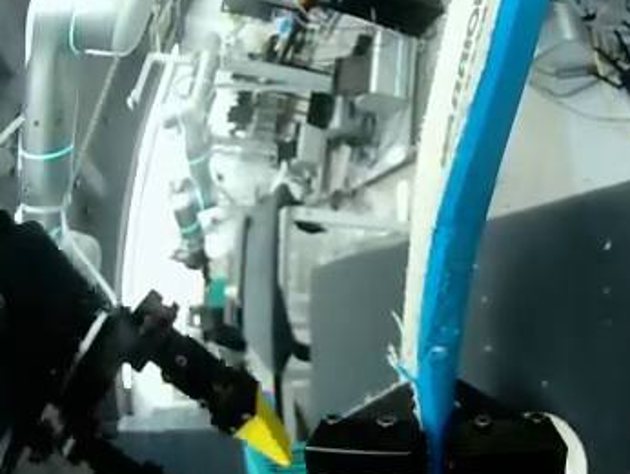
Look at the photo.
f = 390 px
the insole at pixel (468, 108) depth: 0.057 meters
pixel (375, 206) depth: 2.322 meters
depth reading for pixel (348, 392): 0.583 meters
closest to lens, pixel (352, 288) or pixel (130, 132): pixel (352, 288)
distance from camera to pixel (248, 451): 0.697 meters
